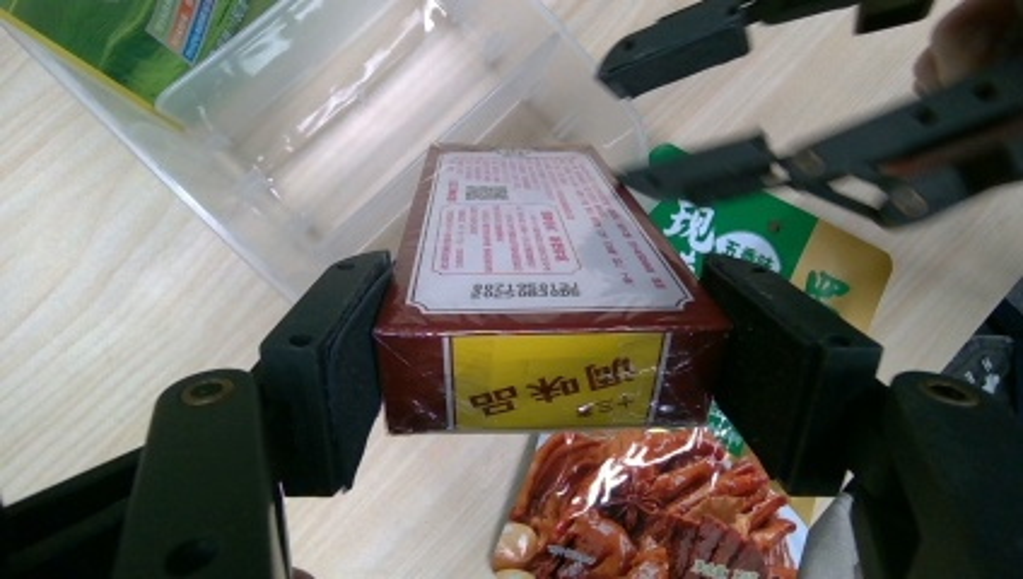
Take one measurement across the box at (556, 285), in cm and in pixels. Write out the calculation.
Actual span: about 5.2 cm
Edge pixels: (391, 288), (692, 284)
Span in the image = sqrt((692 - 391)^2 + (288 - 284)^2) = 301 px
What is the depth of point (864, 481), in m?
0.068
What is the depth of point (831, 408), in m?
0.070
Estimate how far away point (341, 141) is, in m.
0.243
